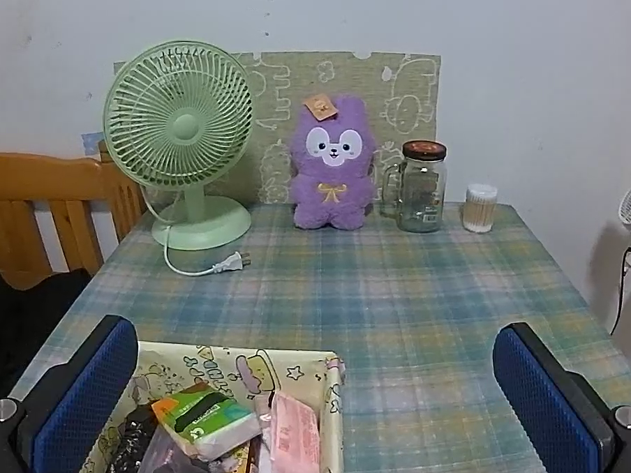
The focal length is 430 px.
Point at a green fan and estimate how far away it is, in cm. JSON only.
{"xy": [177, 116], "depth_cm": 53.2}
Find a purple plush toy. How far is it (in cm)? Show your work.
Position in the image: (333, 185)
Edge pixels: (294, 162), (370, 162)
Span in the image = 370 - 294 = 76 px
Physical span: about 12.3 cm
Depth = focal length * physical span / span in the image = 430 * 12.3 / 76 = 69.6 cm
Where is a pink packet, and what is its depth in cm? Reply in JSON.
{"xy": [294, 451], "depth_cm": 26.2}
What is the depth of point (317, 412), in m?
0.332
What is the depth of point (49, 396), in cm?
7.0
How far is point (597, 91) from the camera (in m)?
0.705
